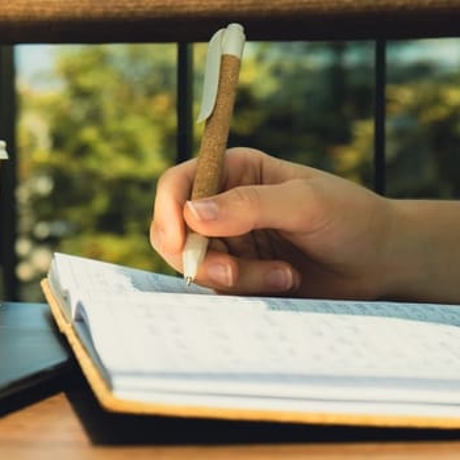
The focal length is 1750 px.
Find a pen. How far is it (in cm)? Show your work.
Position in the image: (214, 129)
Endpoints: (188, 281), (230, 24)
Apparent size = sqrt((230 - 188)^2 + (281 - 24)^2) = 260 px
Actual size ≈ 13.1 cm
Distance from the camera = focal length * actual size / apparent size = 1750 * 13.1 / 260 = 88.2 cm
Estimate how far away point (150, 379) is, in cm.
65.4
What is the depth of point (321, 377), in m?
0.660
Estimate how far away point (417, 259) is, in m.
1.028
